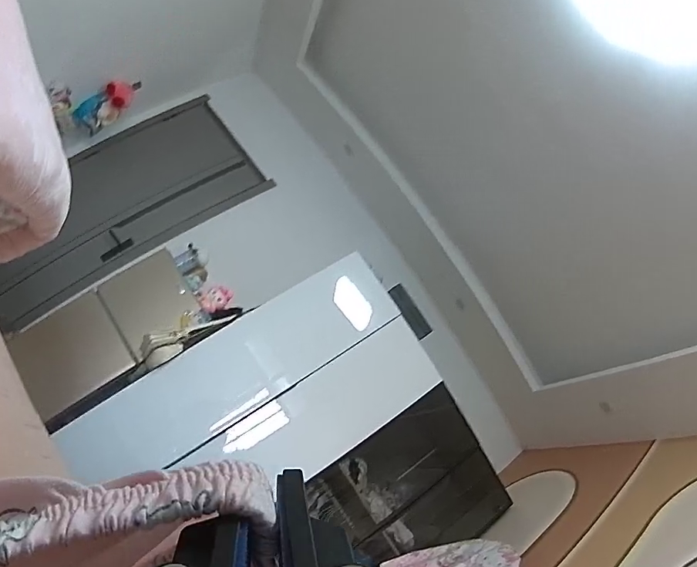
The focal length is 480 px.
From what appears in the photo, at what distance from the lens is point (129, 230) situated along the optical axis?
1.982 metres

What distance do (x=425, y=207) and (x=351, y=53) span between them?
2.805ft

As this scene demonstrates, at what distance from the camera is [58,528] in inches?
3.46

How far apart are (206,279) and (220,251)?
0.185 metres

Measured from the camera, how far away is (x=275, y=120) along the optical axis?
8.307ft

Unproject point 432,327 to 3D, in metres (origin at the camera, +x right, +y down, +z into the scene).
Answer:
(0.444, 0.223, 2.463)

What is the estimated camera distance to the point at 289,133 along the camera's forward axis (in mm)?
2529

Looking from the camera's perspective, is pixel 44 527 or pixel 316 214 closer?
pixel 44 527

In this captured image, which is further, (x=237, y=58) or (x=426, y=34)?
(x=237, y=58)

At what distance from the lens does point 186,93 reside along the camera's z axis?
2.461m

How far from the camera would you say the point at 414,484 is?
6.132 feet

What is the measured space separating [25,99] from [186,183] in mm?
1740

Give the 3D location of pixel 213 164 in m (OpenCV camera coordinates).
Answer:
(-0.664, -0.615, 2.274)

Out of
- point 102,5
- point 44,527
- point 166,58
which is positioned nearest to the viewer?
point 44,527

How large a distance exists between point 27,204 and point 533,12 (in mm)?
1670

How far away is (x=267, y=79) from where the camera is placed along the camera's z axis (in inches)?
102.78

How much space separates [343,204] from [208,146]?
76.6 centimetres

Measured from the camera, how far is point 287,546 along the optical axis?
82 millimetres

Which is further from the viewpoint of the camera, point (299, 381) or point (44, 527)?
point (299, 381)

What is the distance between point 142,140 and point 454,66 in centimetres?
154.3

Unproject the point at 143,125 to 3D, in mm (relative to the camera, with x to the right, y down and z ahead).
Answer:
(-1038, -865, 2219)

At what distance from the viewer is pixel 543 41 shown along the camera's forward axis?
1452 mm

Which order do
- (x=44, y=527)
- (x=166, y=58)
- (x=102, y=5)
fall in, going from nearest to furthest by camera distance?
1. (x=44, y=527)
2. (x=102, y=5)
3. (x=166, y=58)
